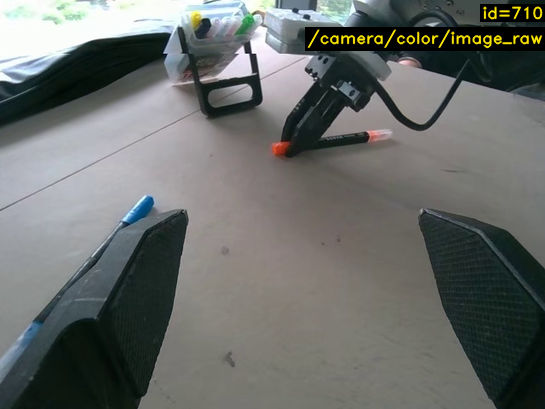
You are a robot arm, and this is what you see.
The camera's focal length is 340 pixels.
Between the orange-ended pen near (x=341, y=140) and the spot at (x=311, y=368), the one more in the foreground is the spot at (x=311, y=368).
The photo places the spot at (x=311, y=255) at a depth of 0.233 meters.
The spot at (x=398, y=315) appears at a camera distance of 0.199 meters.
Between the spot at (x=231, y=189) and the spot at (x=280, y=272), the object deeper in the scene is the spot at (x=231, y=189).
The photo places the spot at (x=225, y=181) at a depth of 0.290 meters.
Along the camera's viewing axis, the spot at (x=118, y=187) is 0.273 meters out.
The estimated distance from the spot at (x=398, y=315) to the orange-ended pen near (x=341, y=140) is 0.196 meters.
